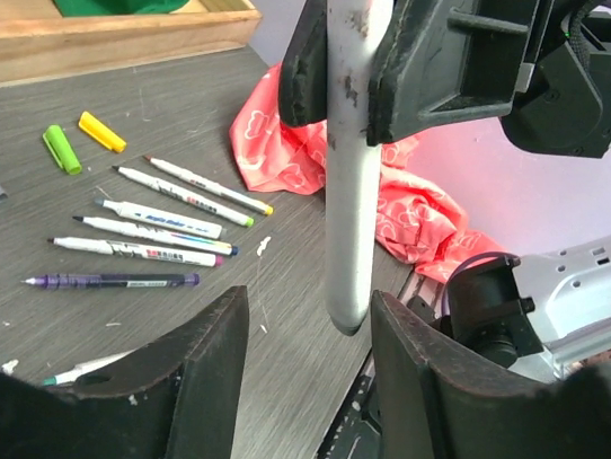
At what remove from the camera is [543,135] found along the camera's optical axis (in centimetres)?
22.3

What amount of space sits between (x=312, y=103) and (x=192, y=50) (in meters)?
0.504

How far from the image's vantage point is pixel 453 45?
4.40 inches

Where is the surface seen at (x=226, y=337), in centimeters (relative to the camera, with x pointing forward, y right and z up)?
(10.6, -1.9, -2.6)

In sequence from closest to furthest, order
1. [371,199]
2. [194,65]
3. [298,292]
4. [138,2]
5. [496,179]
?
[371,199] → [298,292] → [138,2] → [194,65] → [496,179]

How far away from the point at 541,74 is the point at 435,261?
386 millimetres

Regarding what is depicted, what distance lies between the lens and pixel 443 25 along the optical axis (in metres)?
0.096

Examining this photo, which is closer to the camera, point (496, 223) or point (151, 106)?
point (151, 106)

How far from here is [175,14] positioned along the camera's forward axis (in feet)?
1.557

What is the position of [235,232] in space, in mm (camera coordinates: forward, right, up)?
(423, -67, -4)

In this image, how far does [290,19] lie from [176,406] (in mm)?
682

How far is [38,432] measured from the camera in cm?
3.9

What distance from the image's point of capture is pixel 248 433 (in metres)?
0.313

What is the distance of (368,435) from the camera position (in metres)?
0.379

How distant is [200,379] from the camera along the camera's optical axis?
0.082 metres

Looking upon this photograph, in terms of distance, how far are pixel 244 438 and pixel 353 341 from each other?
0.530 ft

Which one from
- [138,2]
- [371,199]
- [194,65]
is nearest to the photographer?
[371,199]

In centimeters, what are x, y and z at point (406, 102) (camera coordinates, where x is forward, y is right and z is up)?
(8.6, 1.9, 2.4)

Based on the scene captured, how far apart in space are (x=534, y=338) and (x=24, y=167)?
422mm

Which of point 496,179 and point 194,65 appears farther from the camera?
point 496,179

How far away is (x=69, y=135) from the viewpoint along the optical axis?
0.370 metres

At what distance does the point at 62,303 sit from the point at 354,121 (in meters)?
0.268

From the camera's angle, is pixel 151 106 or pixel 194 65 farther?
pixel 194 65
